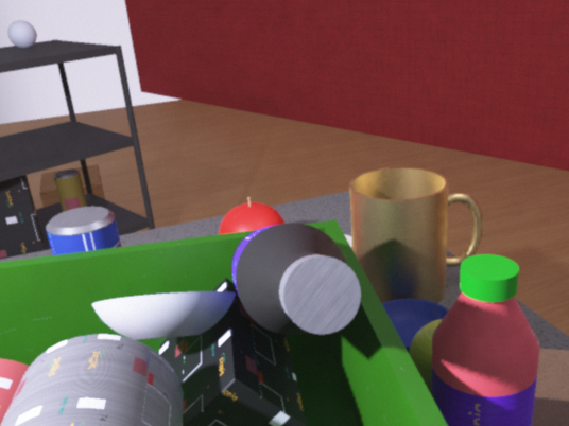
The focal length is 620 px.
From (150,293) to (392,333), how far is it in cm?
21.8

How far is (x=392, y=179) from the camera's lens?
61.7 centimetres

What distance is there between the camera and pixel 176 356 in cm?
43.5

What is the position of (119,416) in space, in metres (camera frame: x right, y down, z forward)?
(-0.073, 0.091, 0.274)

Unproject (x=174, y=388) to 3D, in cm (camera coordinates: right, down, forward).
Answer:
(-5.9, 9.5, 33.3)

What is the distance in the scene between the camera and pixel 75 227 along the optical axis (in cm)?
48.2

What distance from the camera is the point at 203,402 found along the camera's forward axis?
0.357 m

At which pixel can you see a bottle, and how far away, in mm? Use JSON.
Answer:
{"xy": [488, 377], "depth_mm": 315}

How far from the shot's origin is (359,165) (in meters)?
2.964

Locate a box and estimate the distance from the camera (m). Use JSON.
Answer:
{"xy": [234, 400], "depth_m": 0.352}

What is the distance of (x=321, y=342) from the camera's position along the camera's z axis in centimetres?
51.6

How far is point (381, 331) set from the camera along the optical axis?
0.337m

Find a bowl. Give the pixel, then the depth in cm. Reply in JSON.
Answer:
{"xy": [165, 314], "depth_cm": 36.7}

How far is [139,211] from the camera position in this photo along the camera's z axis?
2.630m
